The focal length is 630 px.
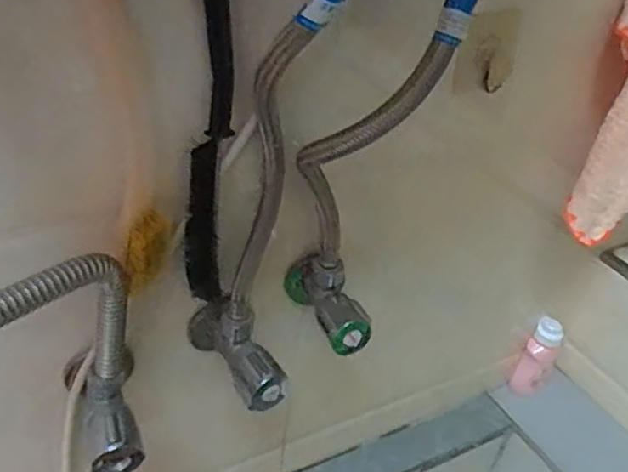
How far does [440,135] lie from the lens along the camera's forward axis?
0.48 meters

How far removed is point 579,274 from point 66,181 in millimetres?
584

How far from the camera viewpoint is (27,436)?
45.1 cm

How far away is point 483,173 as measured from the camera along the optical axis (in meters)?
0.54

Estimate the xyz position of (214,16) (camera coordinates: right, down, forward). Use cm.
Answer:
(-5.2, -11.5, 32.9)

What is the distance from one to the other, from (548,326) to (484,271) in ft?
0.52

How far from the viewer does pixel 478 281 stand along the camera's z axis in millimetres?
636

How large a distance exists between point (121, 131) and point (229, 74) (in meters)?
0.07

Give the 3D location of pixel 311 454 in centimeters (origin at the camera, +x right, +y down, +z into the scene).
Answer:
(-0.2, 22.8, 65.5)

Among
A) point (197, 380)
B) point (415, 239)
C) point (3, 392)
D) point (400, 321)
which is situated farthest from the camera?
point (400, 321)

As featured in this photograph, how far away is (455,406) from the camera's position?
75.3 centimetres

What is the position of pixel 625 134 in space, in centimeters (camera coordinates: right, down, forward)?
(25.3, -8.2, 50.1)

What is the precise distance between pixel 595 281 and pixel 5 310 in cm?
62.7

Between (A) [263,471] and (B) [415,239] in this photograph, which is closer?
(B) [415,239]

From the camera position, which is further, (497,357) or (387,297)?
(497,357)

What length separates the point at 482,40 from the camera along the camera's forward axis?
44.3cm

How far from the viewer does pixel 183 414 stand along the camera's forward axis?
0.50 meters

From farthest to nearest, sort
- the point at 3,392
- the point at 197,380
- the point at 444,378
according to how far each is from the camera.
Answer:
the point at 444,378 → the point at 197,380 → the point at 3,392

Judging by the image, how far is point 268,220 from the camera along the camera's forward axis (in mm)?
412

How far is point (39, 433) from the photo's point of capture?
0.46 meters

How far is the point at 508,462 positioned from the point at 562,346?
198mm

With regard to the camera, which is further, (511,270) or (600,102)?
(511,270)

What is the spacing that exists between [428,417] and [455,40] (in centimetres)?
53.5
